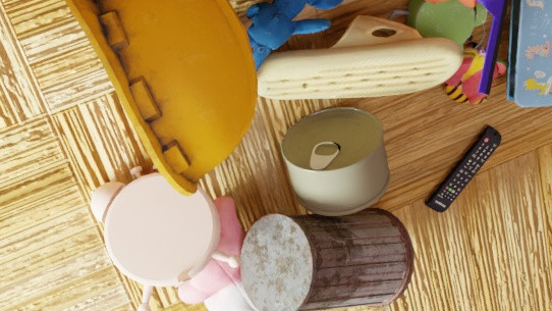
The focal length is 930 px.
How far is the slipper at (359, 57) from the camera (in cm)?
114.1
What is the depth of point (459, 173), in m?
1.317
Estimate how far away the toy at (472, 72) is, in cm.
123.5
